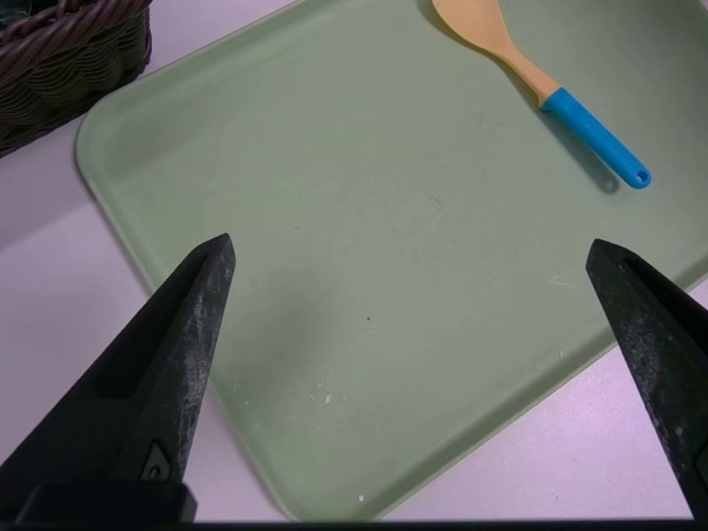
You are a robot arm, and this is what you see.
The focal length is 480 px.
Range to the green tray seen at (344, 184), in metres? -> 0.277 metres
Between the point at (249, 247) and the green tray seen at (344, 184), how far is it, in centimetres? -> 6.5 centimetres
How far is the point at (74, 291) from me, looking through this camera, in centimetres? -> 26.1 centimetres
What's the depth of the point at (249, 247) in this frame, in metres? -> 0.268 metres
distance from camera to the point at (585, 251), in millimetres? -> 275 millimetres
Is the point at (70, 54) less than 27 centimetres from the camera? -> yep
